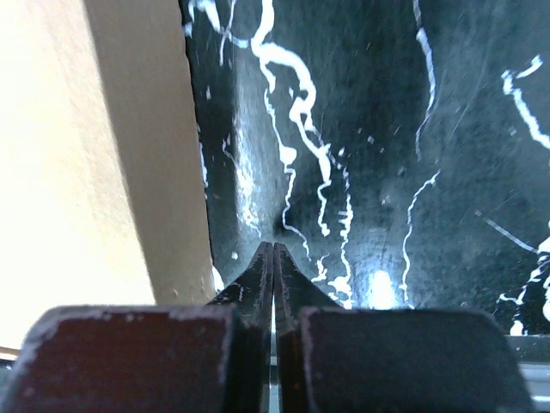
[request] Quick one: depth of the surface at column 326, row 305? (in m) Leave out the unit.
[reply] 0.082
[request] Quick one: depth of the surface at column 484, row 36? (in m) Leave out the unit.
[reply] 0.106
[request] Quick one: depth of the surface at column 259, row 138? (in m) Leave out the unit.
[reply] 0.137
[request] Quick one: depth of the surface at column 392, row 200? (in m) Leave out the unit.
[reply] 0.139
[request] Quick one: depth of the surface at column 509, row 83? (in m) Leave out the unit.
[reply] 0.111
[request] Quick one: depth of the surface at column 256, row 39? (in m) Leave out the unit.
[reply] 0.120
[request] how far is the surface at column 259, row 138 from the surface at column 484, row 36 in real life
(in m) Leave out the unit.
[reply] 0.084
